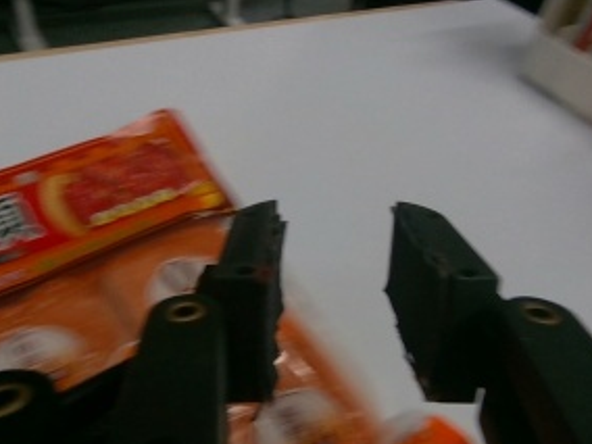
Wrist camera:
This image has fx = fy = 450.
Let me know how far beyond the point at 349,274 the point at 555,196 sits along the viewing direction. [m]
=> 0.091 meters.
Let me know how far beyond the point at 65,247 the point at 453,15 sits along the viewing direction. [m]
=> 0.365 meters.
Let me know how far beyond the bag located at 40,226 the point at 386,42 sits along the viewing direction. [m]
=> 0.259 meters.
